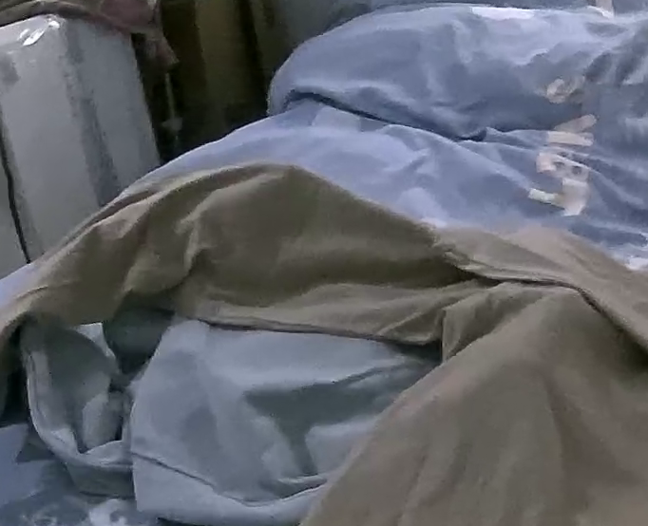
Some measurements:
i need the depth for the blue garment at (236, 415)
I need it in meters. 0.416 meters from the camera.
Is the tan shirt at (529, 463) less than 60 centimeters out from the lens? yes
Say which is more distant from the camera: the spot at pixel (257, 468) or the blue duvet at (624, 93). That's the blue duvet at (624, 93).
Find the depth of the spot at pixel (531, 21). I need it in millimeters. Around 985 millimeters.
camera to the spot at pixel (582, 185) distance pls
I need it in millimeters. About 765 millimeters.
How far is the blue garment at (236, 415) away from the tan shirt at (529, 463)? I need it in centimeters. Roughly 17.4 centimeters in a straight line.
